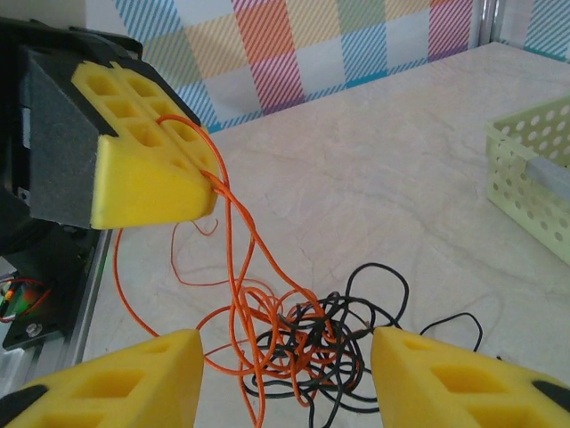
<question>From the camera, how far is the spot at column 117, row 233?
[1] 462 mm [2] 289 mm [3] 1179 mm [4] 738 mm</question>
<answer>1</answer>
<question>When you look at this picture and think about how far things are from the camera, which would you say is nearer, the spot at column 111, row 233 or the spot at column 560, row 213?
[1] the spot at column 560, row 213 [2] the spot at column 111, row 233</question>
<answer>1</answer>
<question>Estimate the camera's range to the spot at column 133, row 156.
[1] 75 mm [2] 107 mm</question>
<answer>2</answer>
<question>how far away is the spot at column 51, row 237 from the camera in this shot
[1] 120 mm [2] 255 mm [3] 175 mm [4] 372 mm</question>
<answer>4</answer>
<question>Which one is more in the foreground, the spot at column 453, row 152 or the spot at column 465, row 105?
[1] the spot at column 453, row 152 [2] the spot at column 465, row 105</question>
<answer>1</answer>
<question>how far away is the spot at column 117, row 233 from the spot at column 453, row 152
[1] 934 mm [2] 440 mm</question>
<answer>2</answer>
